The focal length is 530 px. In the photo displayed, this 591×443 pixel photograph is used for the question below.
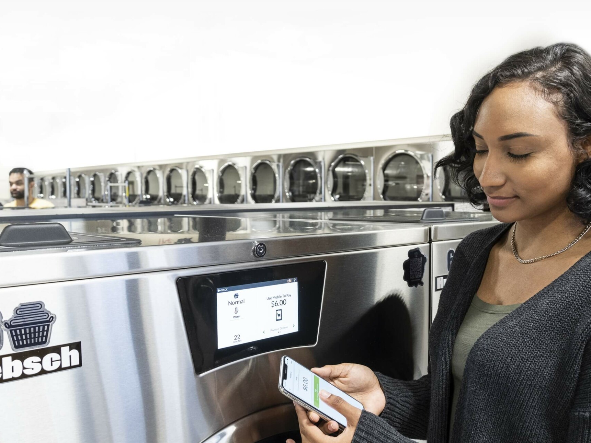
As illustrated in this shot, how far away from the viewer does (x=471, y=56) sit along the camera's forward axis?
4.04 m

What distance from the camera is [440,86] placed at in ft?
14.5

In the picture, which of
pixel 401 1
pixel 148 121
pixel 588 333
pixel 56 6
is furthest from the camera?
pixel 148 121

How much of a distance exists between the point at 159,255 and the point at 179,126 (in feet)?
22.8

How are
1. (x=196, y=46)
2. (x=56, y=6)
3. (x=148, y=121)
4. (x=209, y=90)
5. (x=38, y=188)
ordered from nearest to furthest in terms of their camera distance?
(x=56, y=6)
(x=196, y=46)
(x=209, y=90)
(x=148, y=121)
(x=38, y=188)

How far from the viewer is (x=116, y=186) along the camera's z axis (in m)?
8.81

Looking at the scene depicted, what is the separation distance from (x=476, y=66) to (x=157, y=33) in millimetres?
2413

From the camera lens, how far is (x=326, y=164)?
5177 mm

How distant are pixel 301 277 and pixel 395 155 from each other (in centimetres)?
402

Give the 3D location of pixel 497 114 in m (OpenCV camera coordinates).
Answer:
(0.28, -0.15, 0.73)

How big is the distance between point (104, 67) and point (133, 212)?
1.59 meters

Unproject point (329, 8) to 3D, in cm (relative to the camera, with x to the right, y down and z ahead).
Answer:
(29, -183, 449)

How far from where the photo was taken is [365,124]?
199 inches

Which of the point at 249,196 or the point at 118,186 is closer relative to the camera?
the point at 249,196

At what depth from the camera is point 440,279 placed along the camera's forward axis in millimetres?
1073

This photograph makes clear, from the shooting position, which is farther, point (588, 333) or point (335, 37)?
point (335, 37)

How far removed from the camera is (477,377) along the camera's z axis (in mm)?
721

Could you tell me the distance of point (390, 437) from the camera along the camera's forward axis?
732 mm

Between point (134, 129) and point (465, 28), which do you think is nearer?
point (465, 28)

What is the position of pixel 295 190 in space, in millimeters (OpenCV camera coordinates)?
(5, -333, 5679)

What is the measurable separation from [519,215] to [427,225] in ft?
1.08

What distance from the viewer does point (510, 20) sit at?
367cm

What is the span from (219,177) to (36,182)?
13.3 ft
